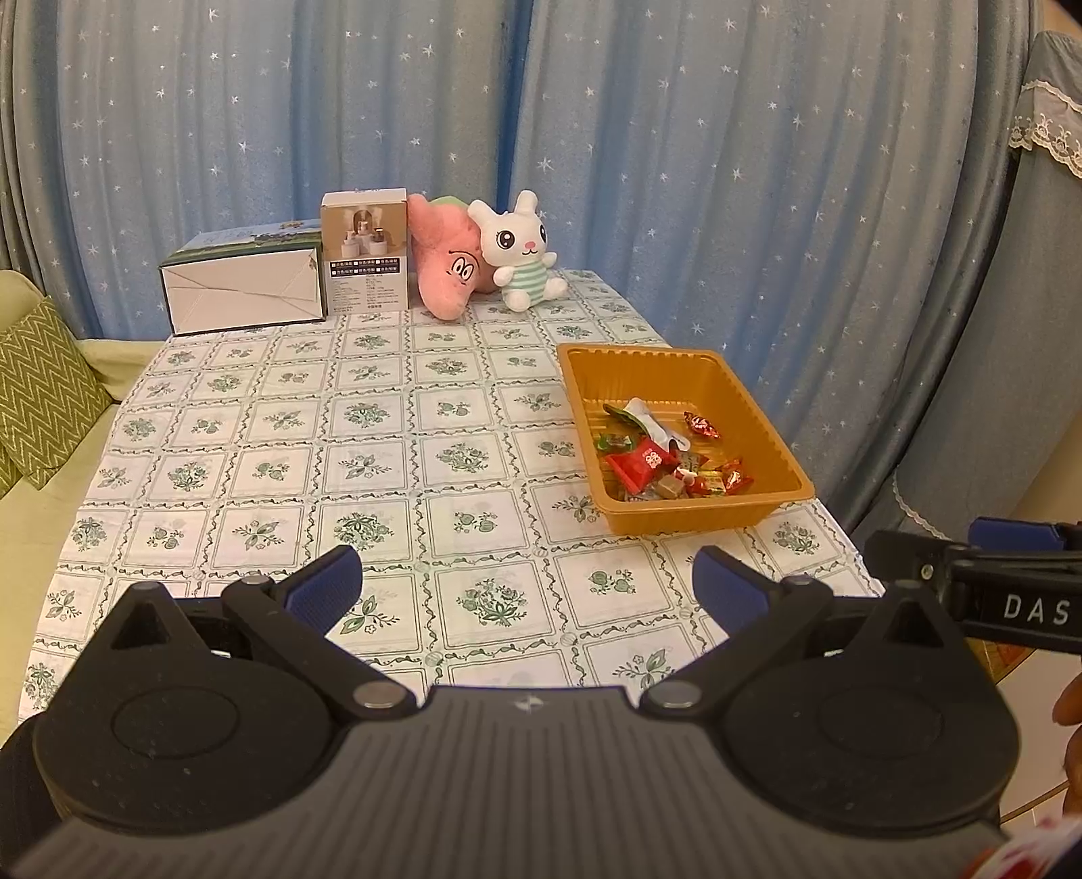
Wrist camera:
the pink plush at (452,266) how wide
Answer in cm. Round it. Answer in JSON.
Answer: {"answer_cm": 11}
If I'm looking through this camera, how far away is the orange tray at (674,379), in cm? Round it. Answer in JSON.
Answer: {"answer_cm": 61}
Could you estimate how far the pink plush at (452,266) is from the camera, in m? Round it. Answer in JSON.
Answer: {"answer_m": 0.76}
